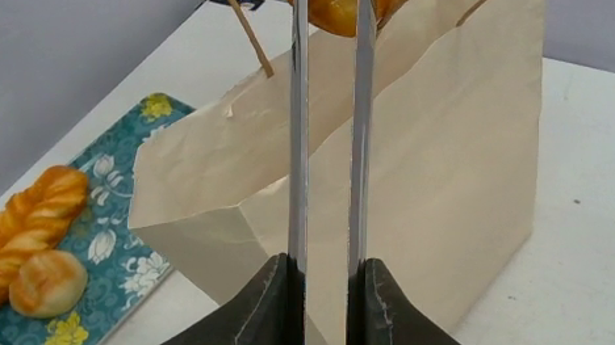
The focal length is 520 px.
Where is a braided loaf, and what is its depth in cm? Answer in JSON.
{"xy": [36, 219], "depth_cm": 63.8}
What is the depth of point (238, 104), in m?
0.32
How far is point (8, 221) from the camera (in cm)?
63.9
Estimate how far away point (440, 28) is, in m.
0.41
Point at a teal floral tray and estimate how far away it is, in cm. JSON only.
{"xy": [126, 270], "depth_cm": 61.2}
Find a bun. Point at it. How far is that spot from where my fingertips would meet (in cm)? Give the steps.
Where the fingertips would meet: pixel (328, 271), depth ≈ 14.9 cm
Bun: pixel (47, 287), depth ≈ 56.7 cm
Ahead = object depth − fingertip depth = 56.7 − 14.9 = 41.8 cm
Right of the fingertips ≈ -32.9 cm
Down from the fingertips ≈ 6.6 cm
Straight-line distance = √(ahead² + right² + down²) = √(41.8² + (-32.9)² + 6.6²) = 53.6 cm
